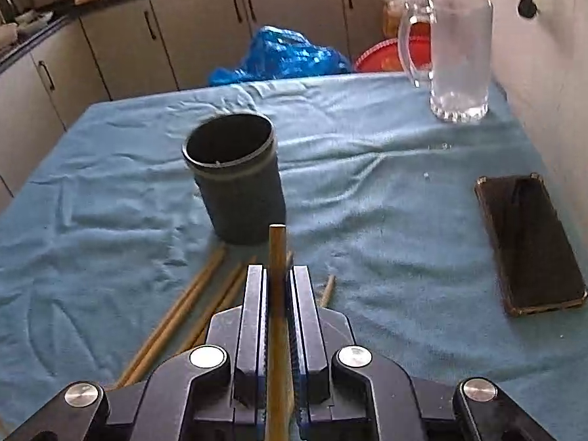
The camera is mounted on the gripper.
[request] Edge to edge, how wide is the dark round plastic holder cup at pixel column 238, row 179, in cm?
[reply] 7.2 cm.
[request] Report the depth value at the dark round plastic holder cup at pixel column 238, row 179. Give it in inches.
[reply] 12.9 in.
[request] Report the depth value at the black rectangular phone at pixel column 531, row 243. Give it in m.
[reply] 0.302 m.
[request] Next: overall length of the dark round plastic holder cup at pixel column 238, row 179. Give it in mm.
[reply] 126 mm.
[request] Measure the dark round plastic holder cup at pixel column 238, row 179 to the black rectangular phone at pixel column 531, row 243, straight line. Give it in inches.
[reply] 10.5 in.
